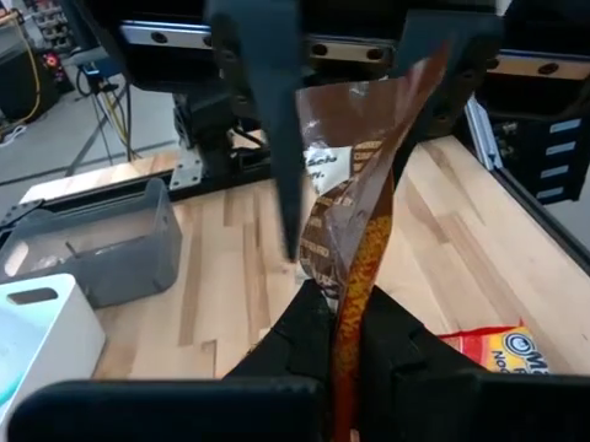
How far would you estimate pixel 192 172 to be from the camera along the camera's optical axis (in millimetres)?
641

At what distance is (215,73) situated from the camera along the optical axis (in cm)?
17.6

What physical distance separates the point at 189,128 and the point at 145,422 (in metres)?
0.562

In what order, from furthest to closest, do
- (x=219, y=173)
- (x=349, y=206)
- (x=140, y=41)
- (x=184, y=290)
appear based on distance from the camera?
(x=219, y=173)
(x=184, y=290)
(x=140, y=41)
(x=349, y=206)

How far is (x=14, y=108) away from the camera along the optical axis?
4.052m

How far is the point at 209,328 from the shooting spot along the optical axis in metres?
0.418

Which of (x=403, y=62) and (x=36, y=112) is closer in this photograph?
(x=403, y=62)

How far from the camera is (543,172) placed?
0.659 m

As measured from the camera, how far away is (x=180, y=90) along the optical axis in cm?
17.7

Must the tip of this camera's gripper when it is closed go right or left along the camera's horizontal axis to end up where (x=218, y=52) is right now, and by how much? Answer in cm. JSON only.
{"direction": "left", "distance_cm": 3.6}

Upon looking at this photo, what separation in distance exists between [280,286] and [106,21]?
1.105ft

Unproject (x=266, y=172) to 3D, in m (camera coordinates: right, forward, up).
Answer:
(-0.045, 0.619, 0.075)

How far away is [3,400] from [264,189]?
39.4 cm

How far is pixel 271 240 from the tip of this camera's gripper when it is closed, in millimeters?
401

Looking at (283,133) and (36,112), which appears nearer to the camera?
(283,133)

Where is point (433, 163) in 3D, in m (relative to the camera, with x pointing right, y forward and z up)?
(0.196, 0.565, 0.081)

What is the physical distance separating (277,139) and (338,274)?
0.053 m

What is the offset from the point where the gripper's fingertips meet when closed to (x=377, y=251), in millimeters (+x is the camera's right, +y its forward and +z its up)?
(8, -24, 14)

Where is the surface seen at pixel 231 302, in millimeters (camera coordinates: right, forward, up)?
(-70, 440, -90)

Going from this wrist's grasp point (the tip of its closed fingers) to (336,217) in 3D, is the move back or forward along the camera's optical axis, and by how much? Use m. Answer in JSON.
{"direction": "back", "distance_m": 0.019}

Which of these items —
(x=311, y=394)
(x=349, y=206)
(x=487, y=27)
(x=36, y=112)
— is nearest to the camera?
(x=311, y=394)

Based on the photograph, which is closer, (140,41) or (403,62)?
(403,62)

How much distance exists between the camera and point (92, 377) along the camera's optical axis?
15.71 inches

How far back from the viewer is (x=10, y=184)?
3090mm

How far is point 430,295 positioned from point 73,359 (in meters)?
0.351

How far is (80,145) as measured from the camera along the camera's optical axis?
11.154 ft

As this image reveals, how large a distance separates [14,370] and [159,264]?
0.624 ft
